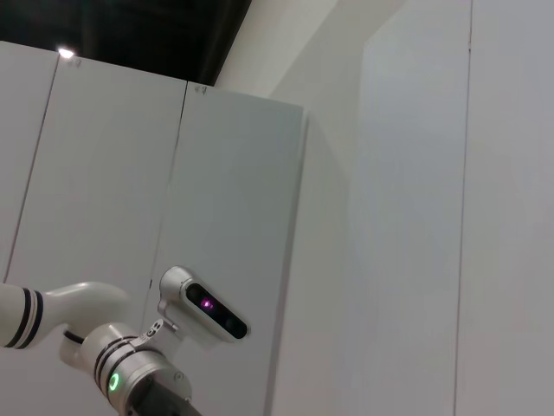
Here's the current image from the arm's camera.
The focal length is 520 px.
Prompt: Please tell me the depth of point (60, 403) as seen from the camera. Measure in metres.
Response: 1.325 metres

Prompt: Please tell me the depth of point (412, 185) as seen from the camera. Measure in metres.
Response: 0.901 metres

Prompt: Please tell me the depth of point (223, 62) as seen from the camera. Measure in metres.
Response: 3.100 metres

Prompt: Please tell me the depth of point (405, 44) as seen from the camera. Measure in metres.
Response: 0.999 metres

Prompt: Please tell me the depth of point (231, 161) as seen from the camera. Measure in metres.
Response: 1.503 metres

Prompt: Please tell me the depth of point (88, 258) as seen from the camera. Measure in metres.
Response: 1.388 metres

